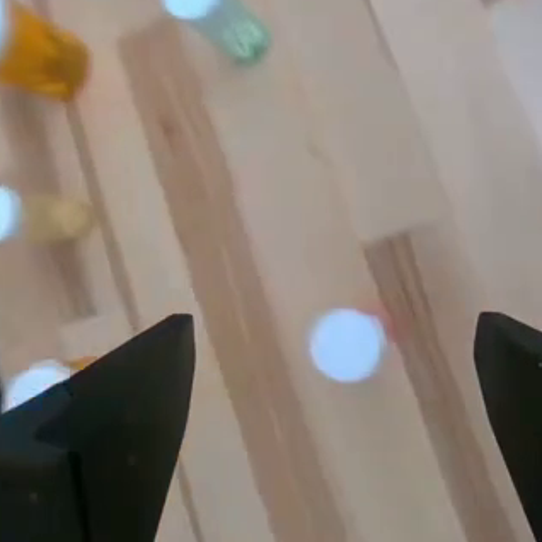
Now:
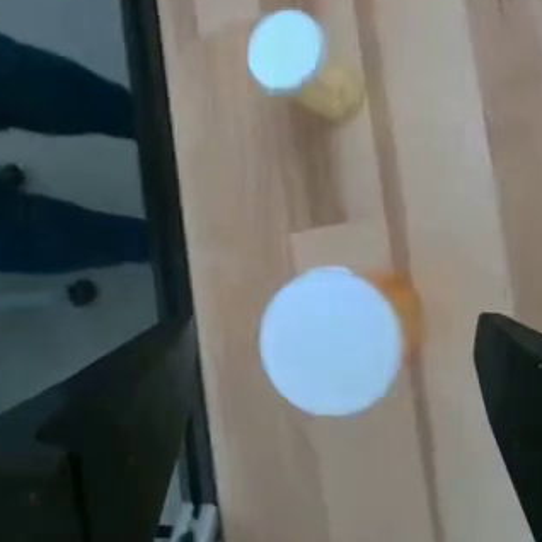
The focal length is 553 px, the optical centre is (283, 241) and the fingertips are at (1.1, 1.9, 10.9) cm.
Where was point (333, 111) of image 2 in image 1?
[67, 235]
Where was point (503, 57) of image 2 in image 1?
[177, 177]
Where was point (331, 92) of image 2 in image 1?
[61, 224]
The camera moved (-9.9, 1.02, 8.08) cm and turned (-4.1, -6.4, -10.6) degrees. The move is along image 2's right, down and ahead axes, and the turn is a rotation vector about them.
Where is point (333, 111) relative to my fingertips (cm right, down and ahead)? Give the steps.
Match in image 1: (67, 235)
Lens distortion: small
Without the rotation = (67, 235) rotated by (4.1, 6.4, 10.6) degrees = (142, 164)
Disparity in x = 142 - 333 = -191 px
Pixels from centre = 142 - 283 = -141 px
Depth = (focal length * move right - pixels from centre * move ahead) / disparity = (553 * (-9.9) - (-141) * 8.08) / (-191) = (-5474.7 - (-1139.28)) / (-191) = -4335.42 / (-191) = 22.7 cm
Right of the camera = (x - centre x) * depth / focal length = (333 - 283) * 22.7 / 553 = 2.1 cm
Down from the camera = (y - centre y) * depth / focal length = (111 - 241) * 22.7 / 553 = -5.3 cm
From the fingertips = (right, down, depth) - fingertips = (2.1, -5.3, 22.7) - (1.1, 1.9, 10.9) = (1.0, -7.2, 11.8) cm
Would the fingertips close on that exact spot? no
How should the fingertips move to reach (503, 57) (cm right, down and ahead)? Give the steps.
Match in image 1: (177, 177)
Lens distortion: small
Without the rotation = (177, 177) rotated by (4.1, 6.4, 10.6) degrees = (256, 125)
Disparity in x = 256 - 503 = -247 px
Pixels from centre = 256 - 283 = -27 px
Depth = (focal length * move right - pixels from centre * move ahead) / disparity = (553 * (-9.9) - (-27) * 8.08) / (-247) = (-5474.7 - (-218.16)) / (-247) = -5256.54 / (-247) = 21.3 cm
Right of the camera: about 8.6 cm
Down from the camera: about -7.2 cm
From the fingertips = (right, down, depth) - fingertips = (8.6, -7.2, 21.3) - (1.1, 1.9, 10.9) = (7.5, -9.1, 10.4) cm
Would the fingertips close on that exact spot? no
